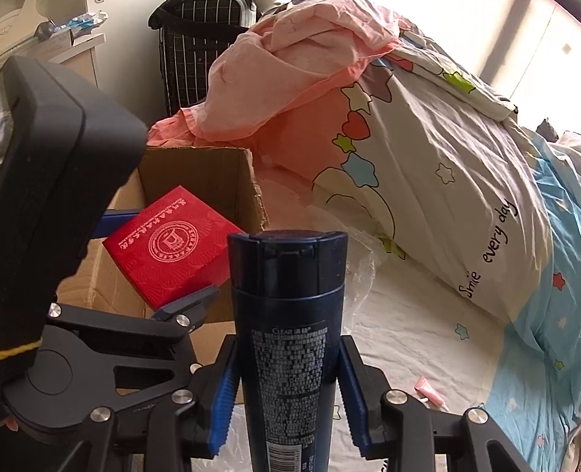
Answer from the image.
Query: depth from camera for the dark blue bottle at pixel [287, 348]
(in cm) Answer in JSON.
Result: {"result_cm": 8.6}
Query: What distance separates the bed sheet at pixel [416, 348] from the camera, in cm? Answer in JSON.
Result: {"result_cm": 38.8}
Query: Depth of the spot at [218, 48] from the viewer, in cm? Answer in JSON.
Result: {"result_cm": 69.2}
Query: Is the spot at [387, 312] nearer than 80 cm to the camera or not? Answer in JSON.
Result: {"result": true}
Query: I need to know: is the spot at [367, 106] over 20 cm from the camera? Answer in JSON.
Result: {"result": true}
